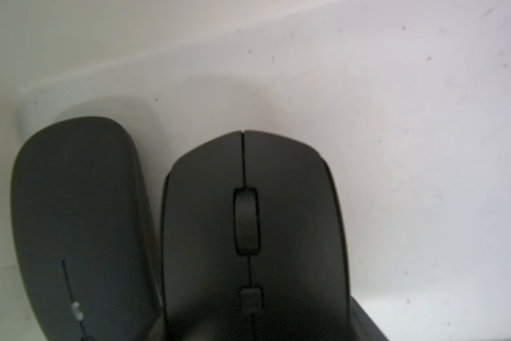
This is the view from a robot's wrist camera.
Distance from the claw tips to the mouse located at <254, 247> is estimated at 4.1 centimeters.
